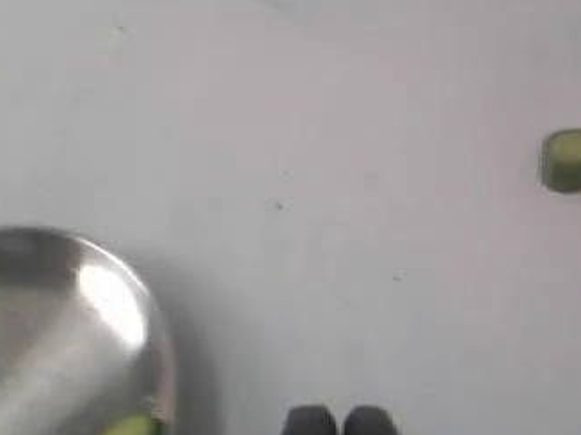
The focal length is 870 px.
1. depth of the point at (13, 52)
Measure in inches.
23.0
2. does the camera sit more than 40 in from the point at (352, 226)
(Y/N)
N
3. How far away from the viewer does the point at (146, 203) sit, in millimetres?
440
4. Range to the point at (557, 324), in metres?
0.325
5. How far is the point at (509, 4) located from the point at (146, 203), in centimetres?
21.7
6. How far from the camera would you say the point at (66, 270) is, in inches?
16.3
